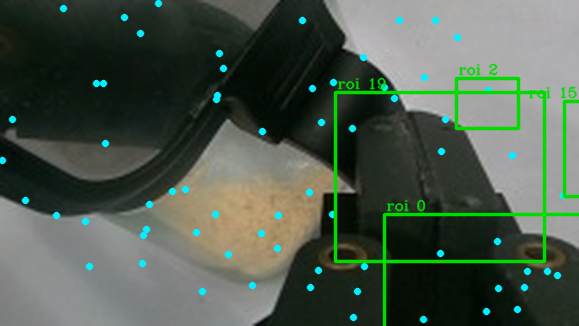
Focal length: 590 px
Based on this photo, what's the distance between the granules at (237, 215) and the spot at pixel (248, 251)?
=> 1.2cm
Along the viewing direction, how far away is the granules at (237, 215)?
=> 18.1cm
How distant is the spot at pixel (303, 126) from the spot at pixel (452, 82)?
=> 9.5cm
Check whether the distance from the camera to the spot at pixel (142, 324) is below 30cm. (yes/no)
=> yes
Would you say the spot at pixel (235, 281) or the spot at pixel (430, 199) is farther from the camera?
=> the spot at pixel (235, 281)
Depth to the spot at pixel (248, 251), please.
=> 17.5cm
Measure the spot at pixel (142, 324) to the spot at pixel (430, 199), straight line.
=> 12.5cm
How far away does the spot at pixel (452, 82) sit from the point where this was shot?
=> 17.3cm
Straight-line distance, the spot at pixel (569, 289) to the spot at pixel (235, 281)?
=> 12.2cm
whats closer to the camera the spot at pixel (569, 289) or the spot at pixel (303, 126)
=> the spot at pixel (569, 289)
